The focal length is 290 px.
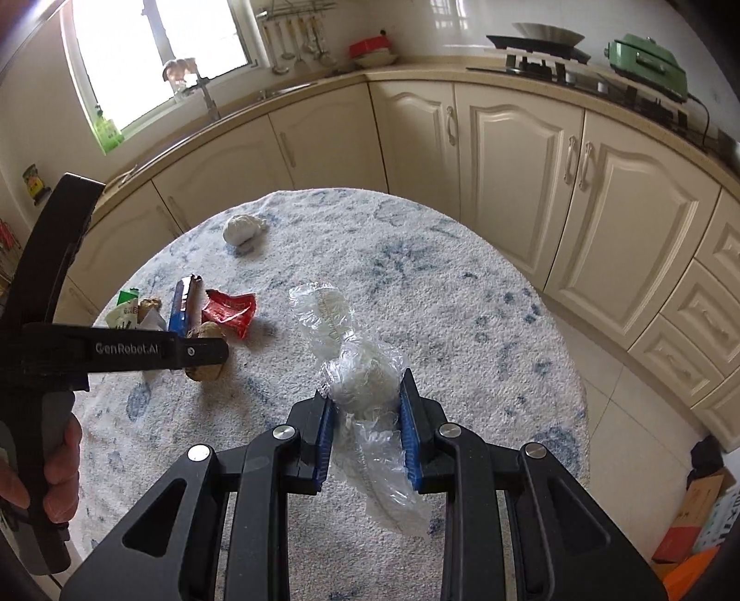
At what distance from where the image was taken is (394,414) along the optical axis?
0.103 m

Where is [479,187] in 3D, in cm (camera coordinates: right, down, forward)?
(38.9, -38.9, 84.2)

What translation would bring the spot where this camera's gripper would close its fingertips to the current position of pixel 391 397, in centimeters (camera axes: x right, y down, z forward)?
(0.9, -0.2, -2.7)

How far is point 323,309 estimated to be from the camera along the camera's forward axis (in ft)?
0.421

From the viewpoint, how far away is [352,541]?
10.5 cm

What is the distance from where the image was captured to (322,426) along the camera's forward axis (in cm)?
8.4

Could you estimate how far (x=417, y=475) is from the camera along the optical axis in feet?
0.214

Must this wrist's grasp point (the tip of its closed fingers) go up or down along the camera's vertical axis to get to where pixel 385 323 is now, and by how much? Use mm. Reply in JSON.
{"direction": "up", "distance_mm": 24}

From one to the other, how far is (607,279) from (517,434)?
824 millimetres

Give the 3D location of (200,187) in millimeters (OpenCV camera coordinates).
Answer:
(-504, -362, 731)

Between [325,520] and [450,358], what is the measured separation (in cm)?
11.6

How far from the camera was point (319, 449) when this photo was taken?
73mm

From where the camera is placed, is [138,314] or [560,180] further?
[560,180]

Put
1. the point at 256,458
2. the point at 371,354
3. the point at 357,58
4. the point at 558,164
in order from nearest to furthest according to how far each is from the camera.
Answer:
the point at 256,458 → the point at 371,354 → the point at 558,164 → the point at 357,58

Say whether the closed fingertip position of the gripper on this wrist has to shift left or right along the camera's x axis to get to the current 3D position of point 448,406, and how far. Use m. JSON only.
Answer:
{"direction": "right", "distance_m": 0.045}

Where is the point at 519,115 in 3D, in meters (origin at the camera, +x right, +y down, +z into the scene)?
(0.415, -0.501, 0.552)

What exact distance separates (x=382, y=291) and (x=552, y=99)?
702 mm

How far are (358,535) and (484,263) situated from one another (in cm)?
19.7

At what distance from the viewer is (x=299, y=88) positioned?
2.578 feet

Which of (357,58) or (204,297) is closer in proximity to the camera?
(204,297)

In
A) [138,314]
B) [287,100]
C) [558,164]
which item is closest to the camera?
[138,314]

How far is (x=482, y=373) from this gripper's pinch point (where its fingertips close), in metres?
0.070

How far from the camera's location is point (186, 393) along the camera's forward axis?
18.1 cm

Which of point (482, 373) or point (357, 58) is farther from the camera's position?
point (357, 58)

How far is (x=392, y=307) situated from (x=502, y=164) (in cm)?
77.6

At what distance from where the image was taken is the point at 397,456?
0.100 meters

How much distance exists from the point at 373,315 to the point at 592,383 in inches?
37.55
